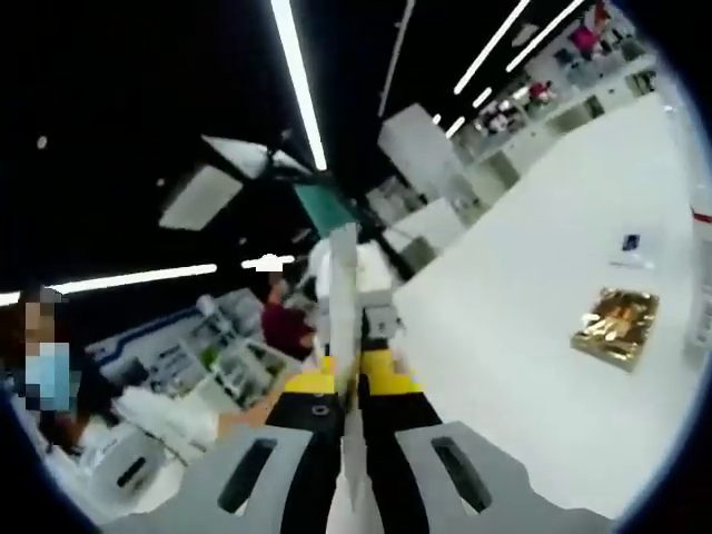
From the surface at [446, 215] to the surface at [434, 344] it is 190.0 centimeters.
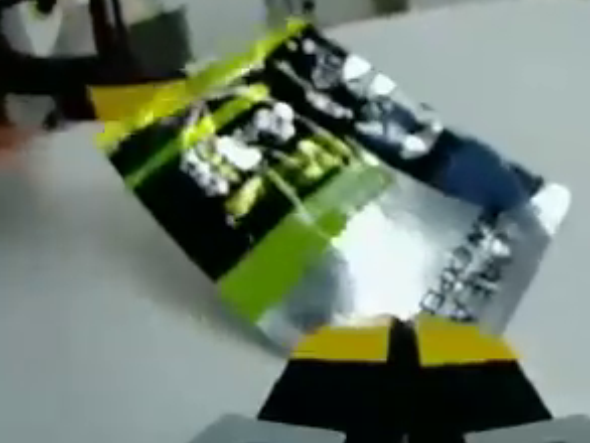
From the surface at [208, 327] to the surface at [162, 437] it is 4.4 centimeters.
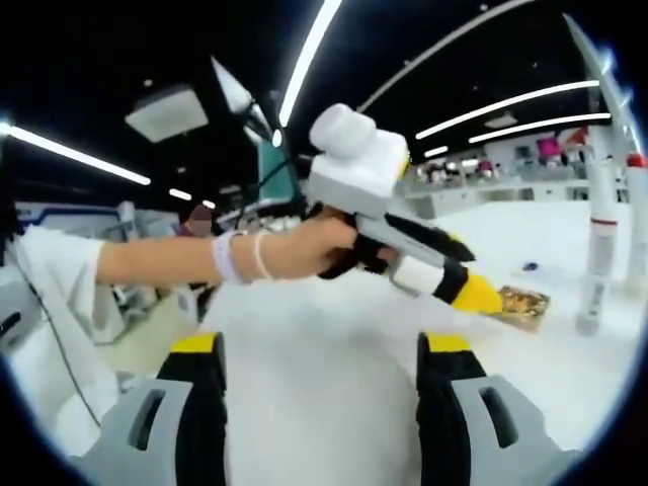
From the surface at [362, 236] to the surface at [352, 282] it is 16.5 centimeters.
